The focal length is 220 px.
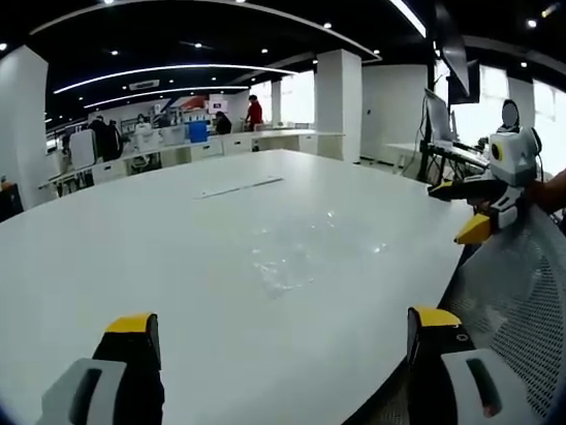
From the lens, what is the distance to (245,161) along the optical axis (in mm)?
1035

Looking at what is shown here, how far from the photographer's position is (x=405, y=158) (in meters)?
2.21

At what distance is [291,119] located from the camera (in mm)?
5784

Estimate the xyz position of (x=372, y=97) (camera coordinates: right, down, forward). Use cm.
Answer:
(206.6, -264.9, 431.3)

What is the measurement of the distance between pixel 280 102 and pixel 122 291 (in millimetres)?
6599

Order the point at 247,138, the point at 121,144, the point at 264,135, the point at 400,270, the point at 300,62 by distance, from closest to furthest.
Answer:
the point at 400,270 → the point at 121,144 → the point at 247,138 → the point at 264,135 → the point at 300,62

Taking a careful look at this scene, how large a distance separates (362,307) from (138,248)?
38.5cm

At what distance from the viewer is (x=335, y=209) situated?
50.3cm

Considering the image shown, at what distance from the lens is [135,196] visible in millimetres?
620

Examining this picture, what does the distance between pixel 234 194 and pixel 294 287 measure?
39.1cm

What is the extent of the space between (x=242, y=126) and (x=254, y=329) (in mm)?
4854

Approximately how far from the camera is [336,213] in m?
0.48

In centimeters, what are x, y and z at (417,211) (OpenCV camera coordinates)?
(34.2, -0.3, 48.7)

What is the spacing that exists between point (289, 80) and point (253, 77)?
114.1cm

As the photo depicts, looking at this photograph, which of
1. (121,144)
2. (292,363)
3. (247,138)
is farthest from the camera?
(247,138)

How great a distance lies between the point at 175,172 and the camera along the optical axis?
906 mm

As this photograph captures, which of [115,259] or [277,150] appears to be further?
[277,150]

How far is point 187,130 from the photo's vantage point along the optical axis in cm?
228.9

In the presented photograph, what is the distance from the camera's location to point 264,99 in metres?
6.10

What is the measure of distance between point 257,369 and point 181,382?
2.96 inches

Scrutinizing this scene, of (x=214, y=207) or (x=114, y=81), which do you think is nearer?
(x=214, y=207)

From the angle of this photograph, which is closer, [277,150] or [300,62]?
[277,150]

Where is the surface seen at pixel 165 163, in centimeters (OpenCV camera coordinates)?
(-232.7, -97.0, 388.3)
